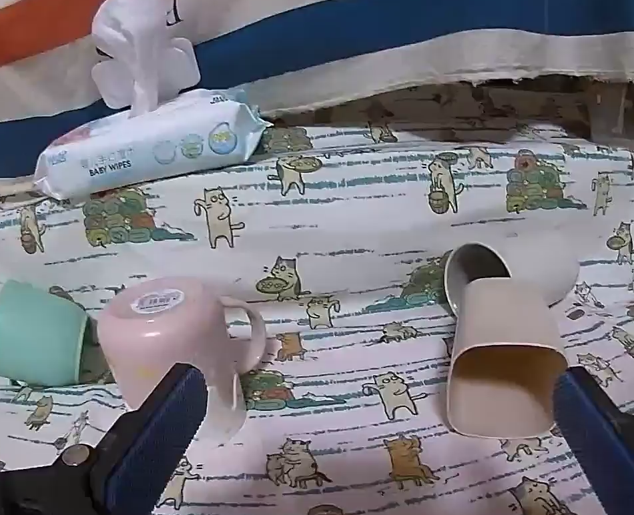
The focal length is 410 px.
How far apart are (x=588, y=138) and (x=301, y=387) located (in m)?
0.438

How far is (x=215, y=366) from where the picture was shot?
231 millimetres

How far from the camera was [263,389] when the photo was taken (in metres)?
0.292

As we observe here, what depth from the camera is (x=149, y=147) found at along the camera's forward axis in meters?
0.309

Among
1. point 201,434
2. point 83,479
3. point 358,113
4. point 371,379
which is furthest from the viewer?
point 358,113

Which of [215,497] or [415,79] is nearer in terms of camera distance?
[215,497]

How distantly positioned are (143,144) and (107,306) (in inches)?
5.73

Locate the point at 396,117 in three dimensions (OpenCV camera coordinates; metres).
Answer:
(0.095, -0.173, 0.479)

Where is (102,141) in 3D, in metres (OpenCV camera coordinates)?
(-0.184, -0.095, 0.303)

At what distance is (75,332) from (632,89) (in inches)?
24.18

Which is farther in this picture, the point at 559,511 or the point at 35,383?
the point at 35,383

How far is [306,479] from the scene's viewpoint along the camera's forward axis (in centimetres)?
20.6

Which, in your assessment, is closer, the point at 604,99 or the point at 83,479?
the point at 83,479

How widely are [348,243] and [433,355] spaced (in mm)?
118

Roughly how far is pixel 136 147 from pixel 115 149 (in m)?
0.020

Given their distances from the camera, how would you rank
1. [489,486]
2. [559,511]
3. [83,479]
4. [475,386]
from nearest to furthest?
[83,479], [559,511], [489,486], [475,386]

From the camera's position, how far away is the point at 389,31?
1.135ft

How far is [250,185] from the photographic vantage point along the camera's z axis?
33.5cm

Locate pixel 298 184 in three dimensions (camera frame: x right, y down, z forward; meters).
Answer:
(-0.016, -0.060, 0.338)

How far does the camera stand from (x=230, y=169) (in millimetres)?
338

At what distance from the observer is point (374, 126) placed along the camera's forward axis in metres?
0.433

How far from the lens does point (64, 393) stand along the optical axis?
0.292m

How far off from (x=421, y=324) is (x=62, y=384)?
1.079 ft
